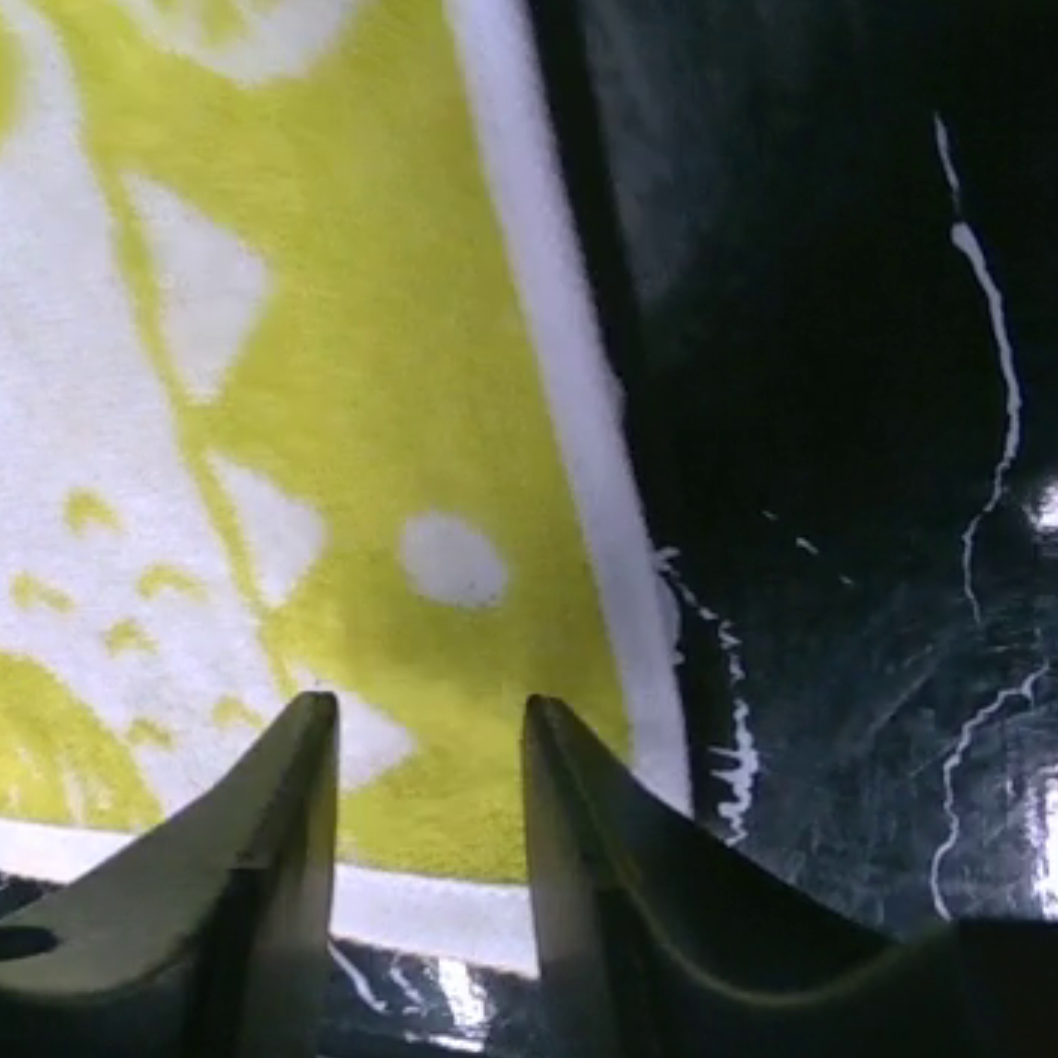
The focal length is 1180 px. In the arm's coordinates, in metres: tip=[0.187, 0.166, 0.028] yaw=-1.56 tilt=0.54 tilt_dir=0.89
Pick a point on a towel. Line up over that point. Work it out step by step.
Towel: pixel (7, 350)
Where the gripper would land: (467, 672)
Offset right in the picture ≈ -0.066 m
Offset up in the picture ≈ 0.038 m
Picture right, in the arm's axes = (cos(yaw), sin(yaw)) = (cos(-1.56), sin(-1.56)) = (0.011, -1.000)
Picture up, in the arm's axes = (-sin(yaw), cos(yaw)) = (1.000, 0.011)
Move = offset right × picture right + offset up × picture up = -0.066 × (0.011, -1.000) + 0.038 × (1.000, 0.011) = (0.037, 0.066) m
New position = tip + move = (0.187, 0.166) + (0.037, 0.066) = (0.224, 0.232) m
Length of the move = √(0.037² + 0.066²) = 0.076 m
Lined up before the move (within 0.02 m)? 0.076 ≥ 0.02, so no
